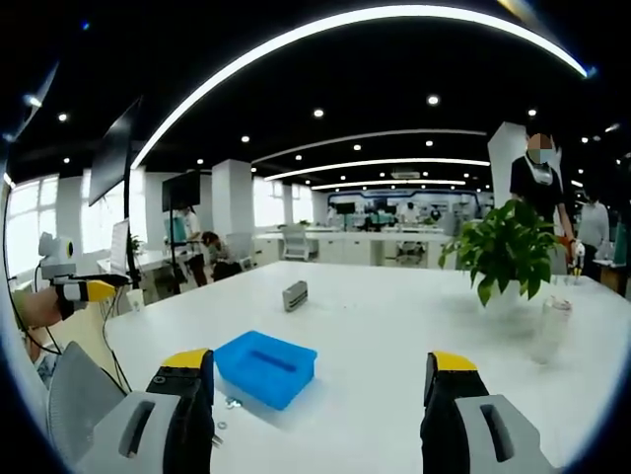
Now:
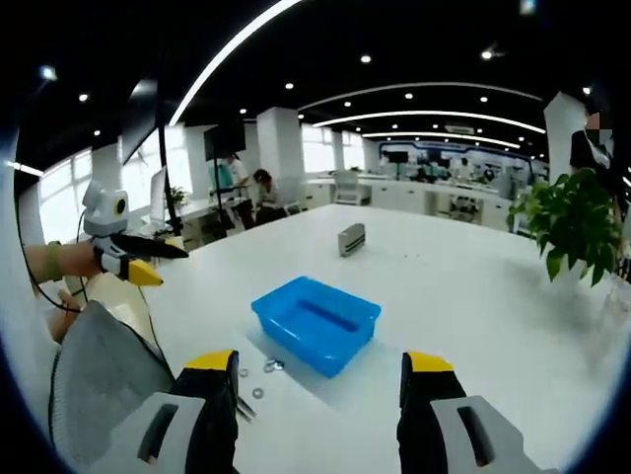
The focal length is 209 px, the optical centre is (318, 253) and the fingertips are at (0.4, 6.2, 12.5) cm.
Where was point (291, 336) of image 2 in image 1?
[245, 378]
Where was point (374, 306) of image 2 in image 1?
[312, 352]
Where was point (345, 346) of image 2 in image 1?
[290, 384]
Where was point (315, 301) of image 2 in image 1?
[263, 351]
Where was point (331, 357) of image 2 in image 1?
[280, 394]
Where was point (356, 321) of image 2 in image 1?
[298, 365]
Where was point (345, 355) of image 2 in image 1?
[291, 391]
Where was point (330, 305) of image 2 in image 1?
[276, 353]
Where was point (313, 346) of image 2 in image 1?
[264, 385]
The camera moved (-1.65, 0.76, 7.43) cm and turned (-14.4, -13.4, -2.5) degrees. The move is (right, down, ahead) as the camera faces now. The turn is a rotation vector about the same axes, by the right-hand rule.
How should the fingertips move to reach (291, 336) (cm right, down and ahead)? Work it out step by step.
Match in image 1: (245, 378)
Lens distortion: too large to triangulate
Depth ≈ 25.3 cm
Right of the camera ≈ -3.5 cm
Down from the camera ≈ 10.7 cm
Offset = (right, down, depth) - fingertips = (-3.5, 10.7, 25.3) - (0.4, 6.2, 12.5) = (-3.9, 4.5, 12.8) cm
Between the fingers? no
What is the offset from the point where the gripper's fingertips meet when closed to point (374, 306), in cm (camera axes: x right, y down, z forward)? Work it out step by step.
Match in image 1: (312, 352)
Lens distortion: too large to triangulate
Depth ≈ 28.4 cm
Right of the camera ≈ 8.0 cm
Down from the camera ≈ 7.6 cm
Offset = (right, down, depth) - fingertips = (8.0, 7.6, 28.4) - (0.4, 6.2, 12.5) = (7.6, 1.4, 15.9) cm
Between the fingers? no
